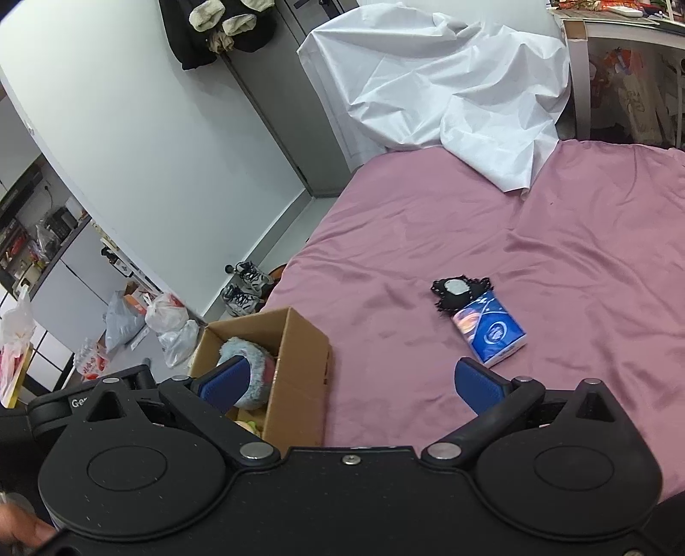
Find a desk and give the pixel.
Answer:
[621, 34]

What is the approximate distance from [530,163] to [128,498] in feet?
1.738

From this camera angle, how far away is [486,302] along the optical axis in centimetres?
30.7

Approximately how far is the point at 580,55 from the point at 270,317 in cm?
65.5

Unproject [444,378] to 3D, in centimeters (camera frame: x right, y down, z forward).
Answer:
(9.3, 9.8, 30.1)

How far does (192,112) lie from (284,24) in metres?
0.558

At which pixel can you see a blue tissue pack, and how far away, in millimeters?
[490, 334], 283 millimeters

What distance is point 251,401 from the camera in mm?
345

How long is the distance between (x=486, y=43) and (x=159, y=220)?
1.304 metres

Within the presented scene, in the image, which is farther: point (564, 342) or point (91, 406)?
point (564, 342)

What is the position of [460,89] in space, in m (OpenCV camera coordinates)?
(0.249, -0.436, 0.603)

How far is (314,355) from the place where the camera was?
0.345 metres

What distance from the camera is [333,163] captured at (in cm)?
149.6

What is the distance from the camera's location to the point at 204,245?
1332 mm

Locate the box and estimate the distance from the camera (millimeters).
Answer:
(296, 359), 317 millimeters

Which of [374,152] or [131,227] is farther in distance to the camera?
[131,227]

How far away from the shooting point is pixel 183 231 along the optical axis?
4.092 feet

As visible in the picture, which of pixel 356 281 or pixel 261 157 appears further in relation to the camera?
pixel 261 157

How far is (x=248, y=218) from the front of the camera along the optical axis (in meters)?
1.494

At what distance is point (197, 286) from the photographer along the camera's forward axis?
52.35 inches
